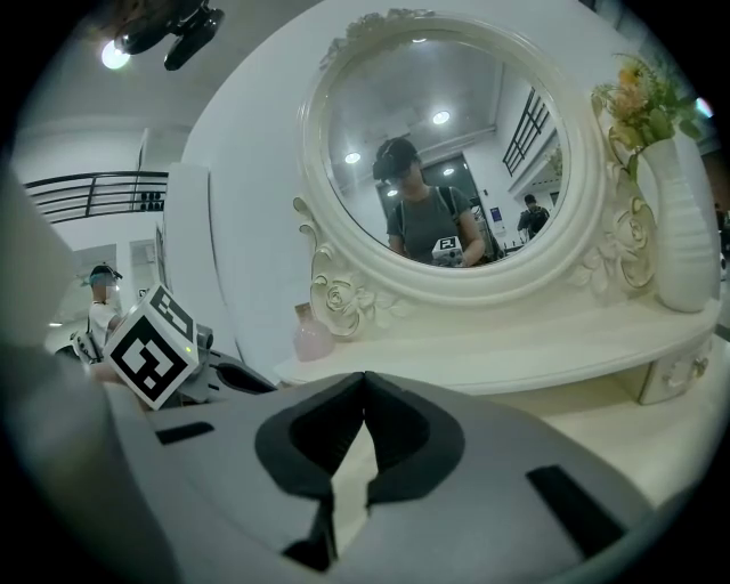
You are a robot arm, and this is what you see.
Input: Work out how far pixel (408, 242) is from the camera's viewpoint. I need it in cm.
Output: 26.9 cm
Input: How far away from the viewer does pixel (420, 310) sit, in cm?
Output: 26.4 cm
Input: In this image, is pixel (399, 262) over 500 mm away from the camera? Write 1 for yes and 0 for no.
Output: 0
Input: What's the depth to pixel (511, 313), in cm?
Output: 19.8 cm
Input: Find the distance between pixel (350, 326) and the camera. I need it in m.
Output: 0.333 m
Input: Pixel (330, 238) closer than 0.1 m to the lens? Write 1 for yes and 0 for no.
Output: 0
